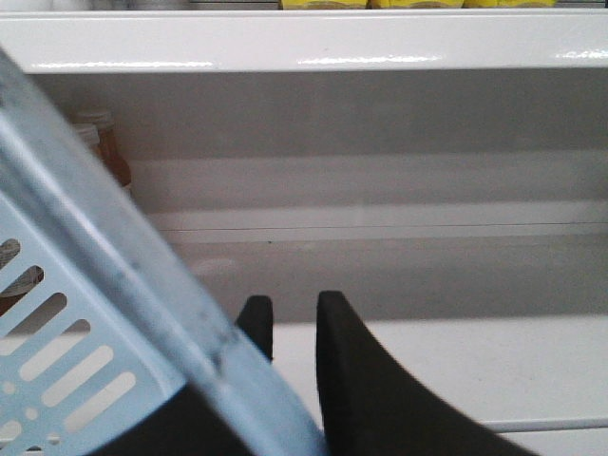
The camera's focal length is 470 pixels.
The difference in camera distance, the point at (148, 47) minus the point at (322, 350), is 13.8 centimeters.
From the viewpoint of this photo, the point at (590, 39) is 24.7 centimeters away.
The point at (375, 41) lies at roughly 24.0 centimeters from the camera.
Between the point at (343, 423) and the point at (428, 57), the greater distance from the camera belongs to the point at (428, 57).
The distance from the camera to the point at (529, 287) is 51.9 centimeters.
